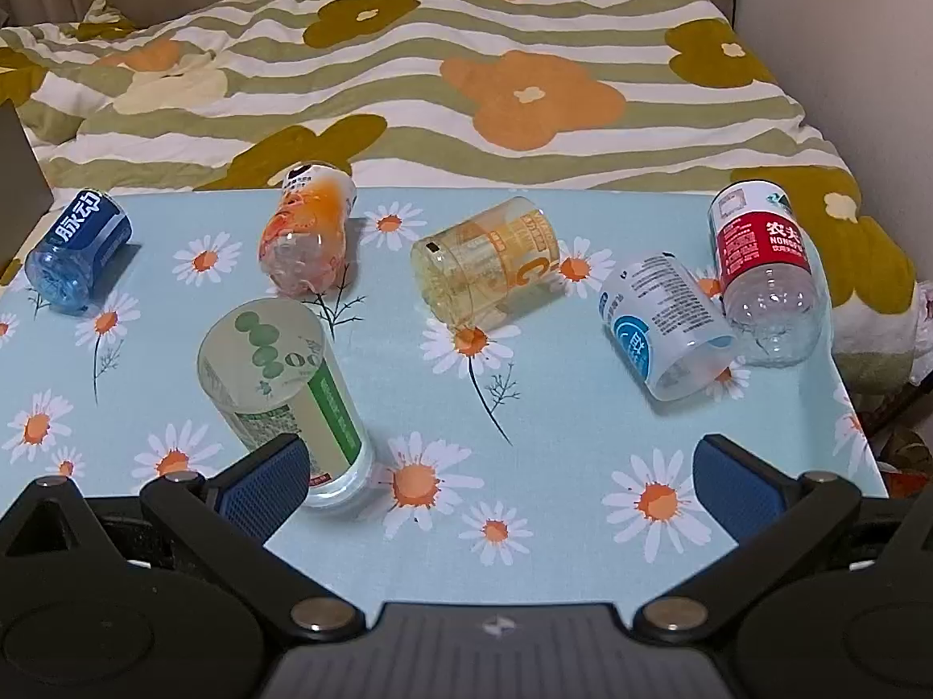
Splitting the picture with one vertical line so the blue bottle at (65,265) and the yellow bottle at (498,251) land on different sides, which side gets the yellow bottle at (498,251): right or left?
Right
After a horizontal flip of the picture, would the blue bottle at (65,265) sit further to the left or right than the yellow bottle at (498,251)?
Right
